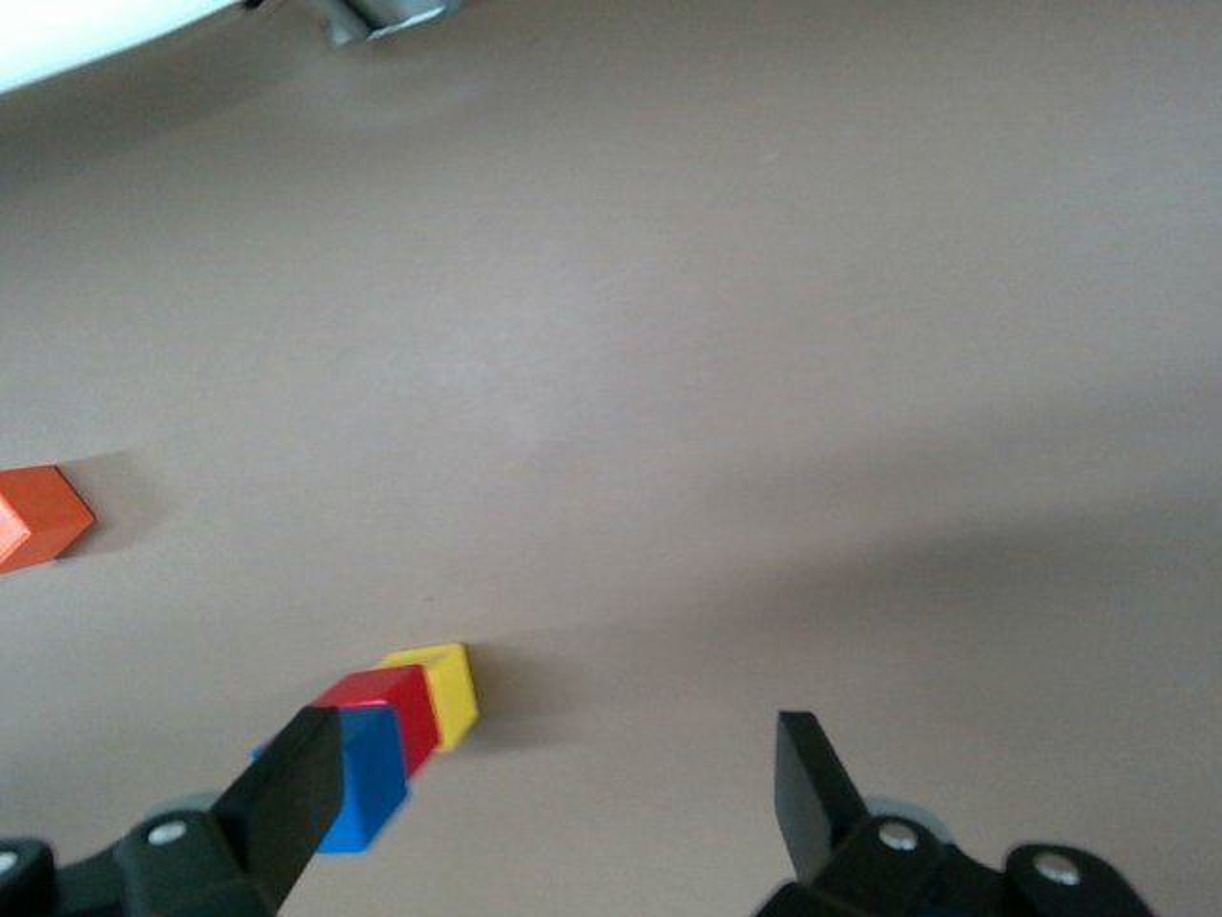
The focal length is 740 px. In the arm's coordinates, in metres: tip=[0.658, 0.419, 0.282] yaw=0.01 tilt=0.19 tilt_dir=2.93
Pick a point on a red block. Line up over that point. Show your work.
Red block: pixel (401, 688)
Going straight down, the gripper lands at: (678, 526)
Error right in the image ≈ -0.142 m
Error up in the image ≈ -0.078 m
Image right, in the arm's axes = (cos(yaw), sin(yaw)) = (cos(0.01), sin(0.01)) = (1.000, 0.010)
Image up, in the arm's axes = (-sin(yaw), cos(yaw)) = (-0.010, 1.000)
Move = error right · image right + error up · image up = -0.142 · (1.000, 0.010) + (-0.078) · (-0.010, 1.000) = (-0.141, -0.079) m
Target = tip + move = (0.658, 0.419) + (-0.141, -0.079) = (0.517, 0.340) m
Length of the move = √((-0.141)² + (-0.079)²) = 0.162 m
Lined up before moving (within 0.02 m)? 0.162 ≥ 0.02, so no
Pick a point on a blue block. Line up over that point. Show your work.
Blue block: pixel (375, 774)
Going straight down, the gripper lands at: (678, 526)
Error right in the image ≈ -0.130 m
Error up in the image ≈ -0.098 m
Image right, in the arm's axes = (cos(yaw), sin(yaw)) = (cos(0.01), sin(0.01)) = (1.000, 0.010)
Image up, in the arm's axes = (-sin(yaw), cos(yaw)) = (-0.010, 1.000)
Move = error right · image right + error up · image up = -0.130 · (1.000, 0.010) + (-0.098) · (-0.010, 1.000) = (-0.129, -0.099) m
Target = tip + move = (0.658, 0.419) + (-0.129, -0.099) = (0.529, 0.320) m
Length of the move = √((-0.129)² + (-0.099)²) = 0.163 m
Lined up before moving (within 0.02 m)? 0.163 ≥ 0.02, so no
